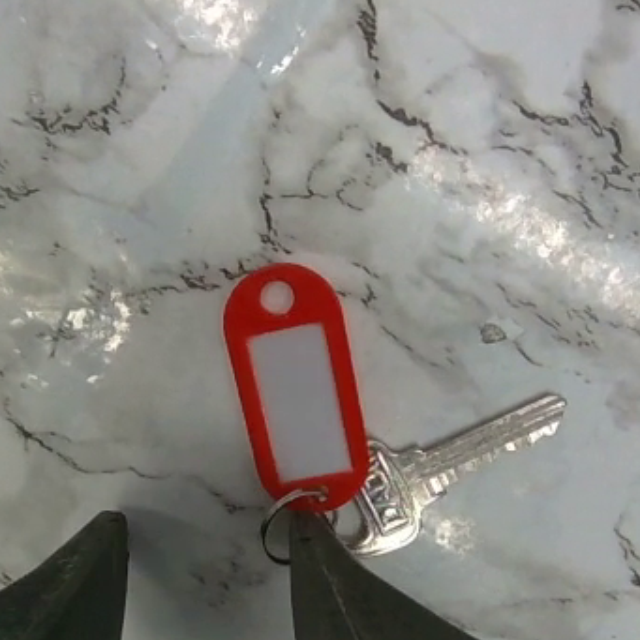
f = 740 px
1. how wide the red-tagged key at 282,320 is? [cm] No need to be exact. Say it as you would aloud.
Two centimetres.
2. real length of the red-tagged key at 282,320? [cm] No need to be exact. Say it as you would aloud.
Five centimetres.
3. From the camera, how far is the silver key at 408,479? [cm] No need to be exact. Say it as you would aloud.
Fifteen centimetres.
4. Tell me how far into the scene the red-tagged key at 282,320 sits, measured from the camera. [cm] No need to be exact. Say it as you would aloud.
Fourteen centimetres.
